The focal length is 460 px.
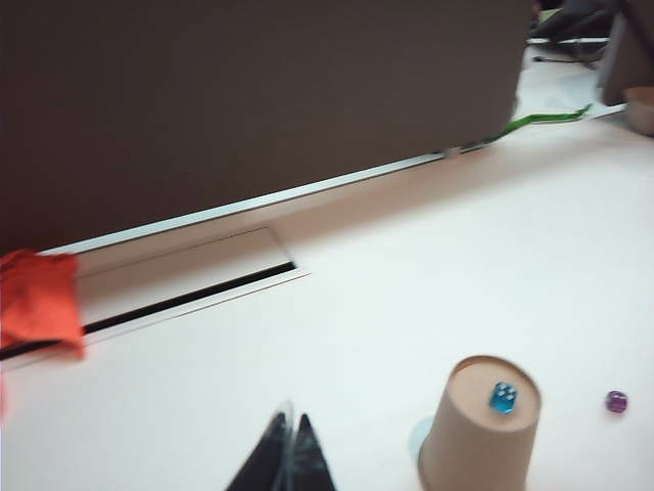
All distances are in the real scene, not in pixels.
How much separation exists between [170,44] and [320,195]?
26.1 cm

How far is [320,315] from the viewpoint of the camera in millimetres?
448

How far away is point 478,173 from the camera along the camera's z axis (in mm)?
669

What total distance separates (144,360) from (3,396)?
111 millimetres

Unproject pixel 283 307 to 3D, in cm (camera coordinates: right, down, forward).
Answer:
(-5.2, 6.0, 45.9)

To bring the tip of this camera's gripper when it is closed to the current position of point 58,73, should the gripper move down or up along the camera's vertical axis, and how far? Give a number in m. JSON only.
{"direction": "up", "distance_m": 0.191}

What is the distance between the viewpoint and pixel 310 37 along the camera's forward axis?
0.496 m

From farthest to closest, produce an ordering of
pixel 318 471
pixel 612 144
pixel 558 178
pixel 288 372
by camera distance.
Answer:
1. pixel 612 144
2. pixel 558 178
3. pixel 288 372
4. pixel 318 471

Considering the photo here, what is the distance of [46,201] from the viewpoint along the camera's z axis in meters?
0.470

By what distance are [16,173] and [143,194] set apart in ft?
0.382

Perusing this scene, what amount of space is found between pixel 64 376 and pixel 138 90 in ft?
0.883

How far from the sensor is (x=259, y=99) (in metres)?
0.509

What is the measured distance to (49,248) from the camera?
0.502m

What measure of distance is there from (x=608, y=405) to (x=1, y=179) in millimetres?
564

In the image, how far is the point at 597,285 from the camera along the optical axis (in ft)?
1.557

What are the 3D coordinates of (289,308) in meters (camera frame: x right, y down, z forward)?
(-0.045, 0.061, 0.457)

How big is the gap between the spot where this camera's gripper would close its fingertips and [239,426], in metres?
0.287

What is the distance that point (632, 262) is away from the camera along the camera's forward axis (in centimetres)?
50.2

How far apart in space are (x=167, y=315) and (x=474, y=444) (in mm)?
312

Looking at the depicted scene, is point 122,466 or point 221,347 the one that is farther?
point 221,347

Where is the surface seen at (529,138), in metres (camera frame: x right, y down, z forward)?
(0.316, -0.176, 0.759)

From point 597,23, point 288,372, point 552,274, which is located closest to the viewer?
point 288,372

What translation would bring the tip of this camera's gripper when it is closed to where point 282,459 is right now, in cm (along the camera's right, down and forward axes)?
(-0.1, 0.2, -0.8)

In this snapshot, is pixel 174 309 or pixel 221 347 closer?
pixel 221 347

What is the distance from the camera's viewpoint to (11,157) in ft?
1.420

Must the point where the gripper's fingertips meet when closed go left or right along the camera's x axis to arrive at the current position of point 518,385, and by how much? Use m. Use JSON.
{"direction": "right", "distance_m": 0.116}

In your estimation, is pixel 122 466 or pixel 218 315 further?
pixel 218 315
